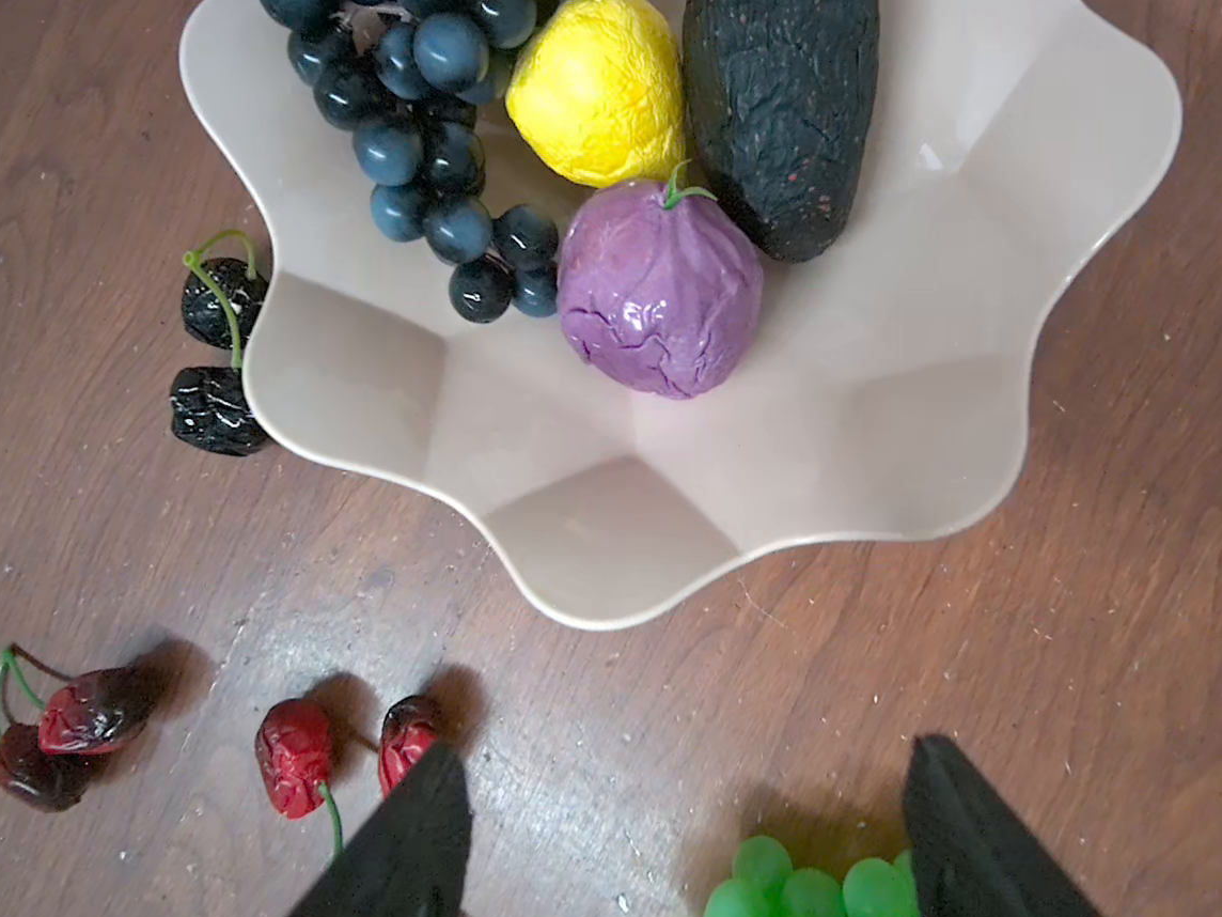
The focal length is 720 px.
Suppose the pale peach-pink scalloped fruit bowl at (814, 431) moved straight down the image without any sideways drift. Would it end up in the left half of the frame?
(A) no
(B) yes
Answer: (A) no
If this photo were flipped vertically, top to bottom, would the dark rough-skinned avocado at (786, 78) be on the right or left side of the crinkled yellow lemon at (597, 89)?
(A) right
(B) left
Answer: (A) right
Rejecting the object shown higher in the frame, which of the crinkled yellow lemon at (597, 89) or the purple round fruit at (659, 293) would be chosen?
(A) the purple round fruit
(B) the crinkled yellow lemon
Answer: (A) the purple round fruit
